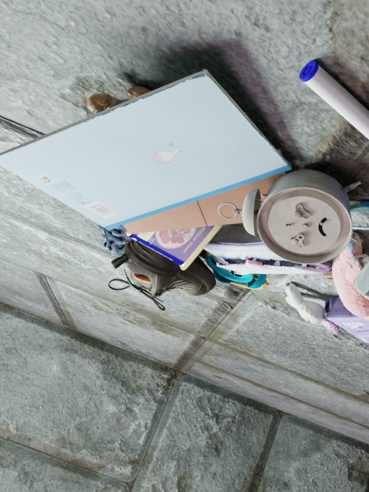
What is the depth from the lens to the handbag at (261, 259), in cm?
87.7
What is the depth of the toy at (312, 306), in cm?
108.2
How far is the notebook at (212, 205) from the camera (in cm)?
73.7
